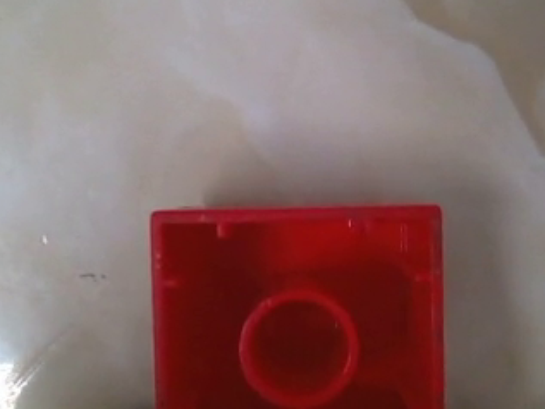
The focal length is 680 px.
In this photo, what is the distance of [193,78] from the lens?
9.6 centimetres

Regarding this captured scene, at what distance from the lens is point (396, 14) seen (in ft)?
0.312

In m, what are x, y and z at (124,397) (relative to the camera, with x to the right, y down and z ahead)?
(-0.021, 0.028, 0.097)

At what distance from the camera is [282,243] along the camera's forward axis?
82mm

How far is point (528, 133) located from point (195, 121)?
4.7cm

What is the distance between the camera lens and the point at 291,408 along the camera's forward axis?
7.6cm

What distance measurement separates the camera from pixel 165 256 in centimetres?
7.5

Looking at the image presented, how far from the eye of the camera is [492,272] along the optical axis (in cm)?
9.5

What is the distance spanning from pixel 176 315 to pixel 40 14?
49 millimetres

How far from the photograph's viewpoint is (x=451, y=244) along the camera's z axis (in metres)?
0.095

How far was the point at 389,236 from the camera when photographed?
8.1 cm

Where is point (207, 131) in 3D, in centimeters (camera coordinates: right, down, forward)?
(-0.9, -1.0, 9.6)

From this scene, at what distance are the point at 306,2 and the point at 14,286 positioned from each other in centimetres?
5.8

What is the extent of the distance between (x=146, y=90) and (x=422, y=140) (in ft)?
0.129

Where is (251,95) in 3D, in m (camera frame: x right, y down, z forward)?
(-0.003, -0.015, 0.096)

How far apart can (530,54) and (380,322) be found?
0.146ft

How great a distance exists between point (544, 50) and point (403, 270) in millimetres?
40

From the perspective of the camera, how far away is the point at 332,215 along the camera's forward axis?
7.6 centimetres
